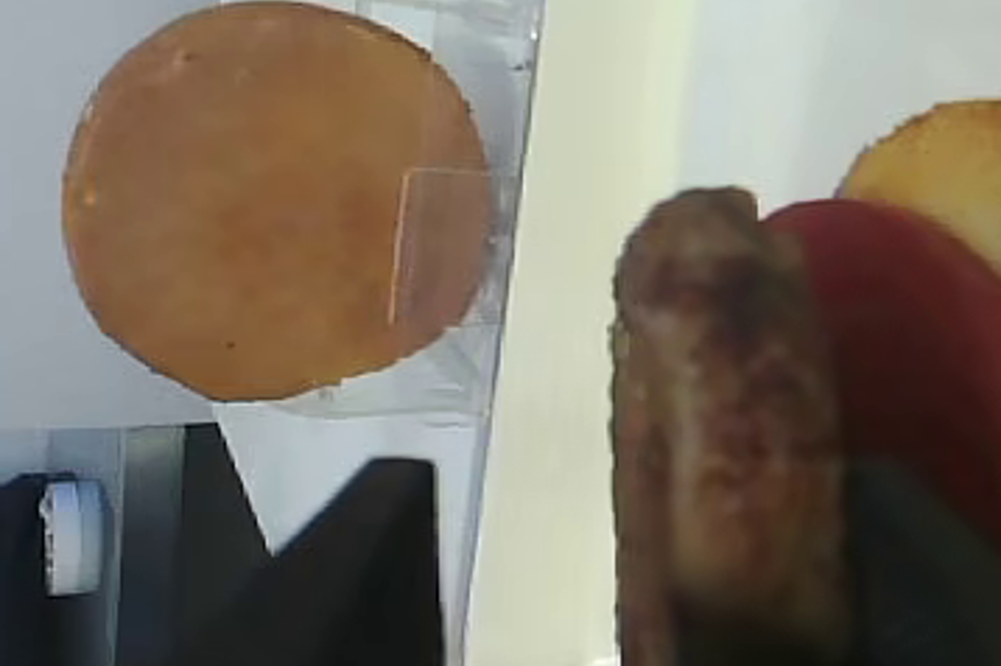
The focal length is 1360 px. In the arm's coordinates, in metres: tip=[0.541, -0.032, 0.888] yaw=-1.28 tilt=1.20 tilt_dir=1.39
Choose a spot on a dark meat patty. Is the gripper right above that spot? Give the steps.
Dark meat patty: at (719, 544)
Where the gripper would land: (977, 507)
Offset right in the image ≈ 0.016 m, after correcting for the viewing angle (in raw pixels, the point is left of the landing spot)
Offset up in the image ≈ 0.000 m
Image right, in the arm's axes = (cos(yaw), sin(yaw)) = (cos(-1.28), sin(-1.28)) = (0.287, -0.958)
Image up, in the arm's axes = (-sin(yaw), cos(yaw)) = (0.958, 0.287)
Move = offset right · image right + offset up · image up = 0.016 · (0.287, -0.958) + 0.000 · (0.958, 0.287) = (0.005, -0.015) m
New position = tip + move = (0.541, -0.032) + (0.005, -0.015) = (0.546, -0.047) m
Length of the move = √(0.005² + (-0.015)²) = 0.016 m
Lined up (within 0.02 m)? 0.016 < 0.02, so yes
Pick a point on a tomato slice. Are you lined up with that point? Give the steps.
Tomato slice: at (943, 398)
Where the gripper would land: (977, 507)
Offset right in the image ≈ -0.003 m
Offset up in the image ≈ 0.010 m
Image right, in the arm's axes = (cos(yaw), sin(yaw)) = (cos(-1.28), sin(-1.28)) = (0.287, -0.958)
Image up, in the arm's axes = (-sin(yaw), cos(yaw)) = (0.958, 0.287)
Move = offset right · image right + offset up · image up = -0.003 · (0.287, -0.958) + 0.010 · (0.958, 0.287) = (0.009, 0.006) m
New position = tip + move = (0.541, -0.032) + (0.009, 0.006) = (0.550, -0.026) m
Length of the move = √(0.009² + 0.006²) = 0.011 m
Lined up (within 0.02 m)? 0.011 < 0.02, so yes
